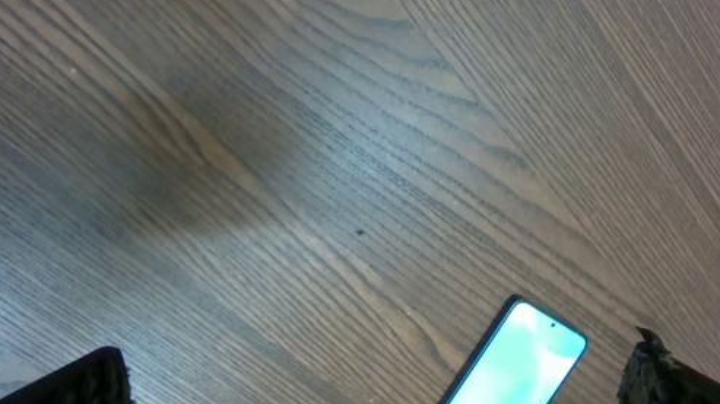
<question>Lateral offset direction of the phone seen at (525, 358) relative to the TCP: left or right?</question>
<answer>Right</answer>
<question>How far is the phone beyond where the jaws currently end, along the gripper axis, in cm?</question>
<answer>18.3 cm</answer>
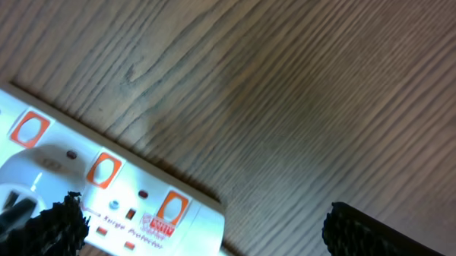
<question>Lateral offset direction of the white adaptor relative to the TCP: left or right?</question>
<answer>Left</answer>
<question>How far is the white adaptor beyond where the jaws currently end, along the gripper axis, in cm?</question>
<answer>4.9 cm</answer>
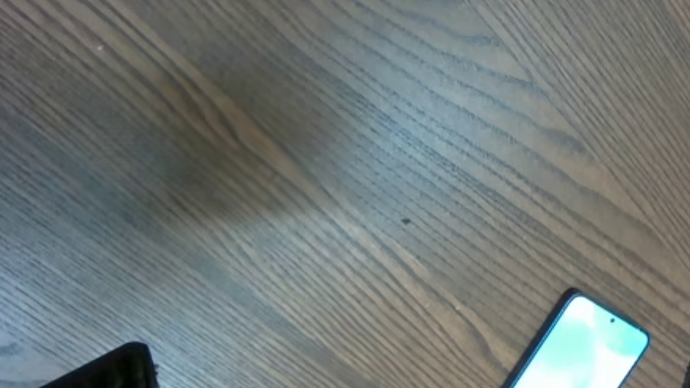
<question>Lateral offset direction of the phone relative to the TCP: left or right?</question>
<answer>Right</answer>
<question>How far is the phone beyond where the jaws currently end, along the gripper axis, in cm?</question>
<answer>18.2 cm</answer>
